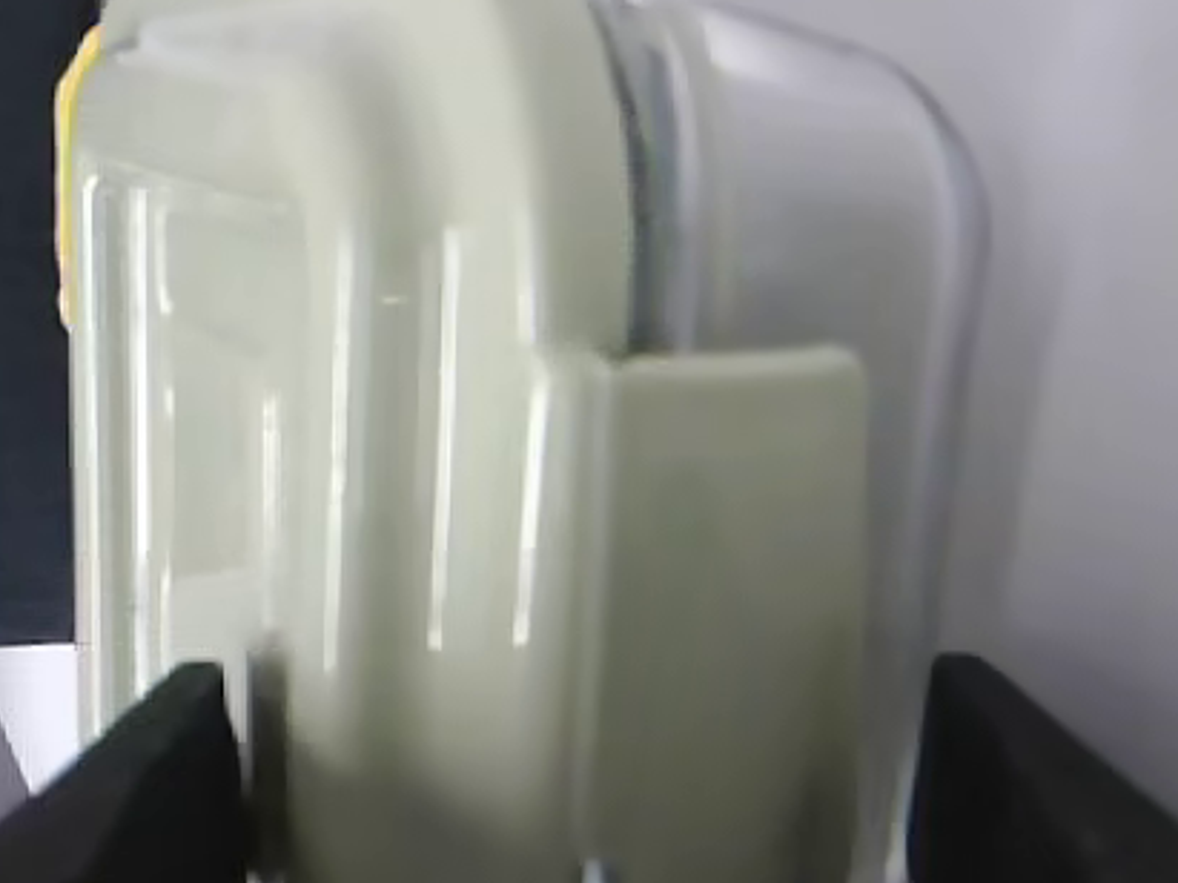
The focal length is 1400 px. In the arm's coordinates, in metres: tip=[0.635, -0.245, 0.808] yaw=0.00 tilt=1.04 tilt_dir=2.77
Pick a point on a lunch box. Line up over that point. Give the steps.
Lunch box: pixel (497, 397)
Spot straight below the gripper: (821, 703)
Error right in the picture: about 0.027 m (as if seen from straight overhead; perspective puts the point's pixel left of the landing spot)
Error up in the picture: about 0.033 m
Picture right, in the arm's axes = (cos(yaw), sin(yaw)) = (cos(0.00), sin(0.00)) = (1.000, 0.000)
Picture up, in the arm's axes = (-sin(yaw), cos(yaw)) = (0.000, 1.000)
Move = error right * picture right + error up * picture up = 0.027 * (1.000, 0.000) + 0.033 * (0.000, 1.000) = (0.027, 0.033) m
New position = tip + move = (0.635, -0.245) + (0.027, 0.033) = (0.662, -0.212) m
Length of the move = sqrt(0.027^2 + 0.033^2) = 0.043 m
Lined up to begin with (within 0.02 m)? 0.043 >= 0.02, so no
